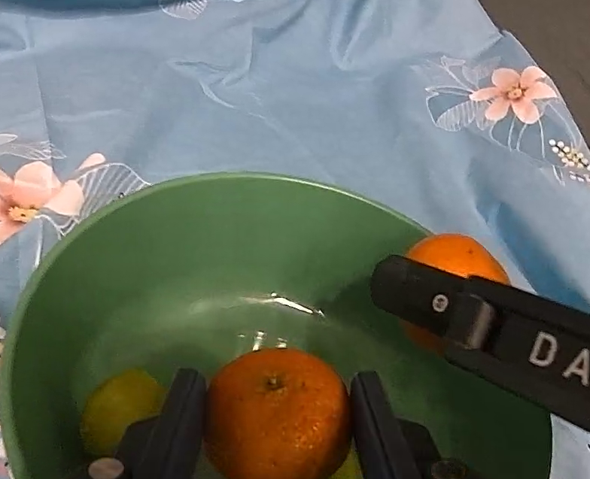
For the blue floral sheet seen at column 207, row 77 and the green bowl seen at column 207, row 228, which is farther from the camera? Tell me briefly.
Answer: The blue floral sheet lies farther out.
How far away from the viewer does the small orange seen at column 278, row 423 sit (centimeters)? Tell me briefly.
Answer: Close to 10.5 cm.
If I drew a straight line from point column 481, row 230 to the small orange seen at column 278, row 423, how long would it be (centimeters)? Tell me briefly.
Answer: The distance is about 34.7 cm.
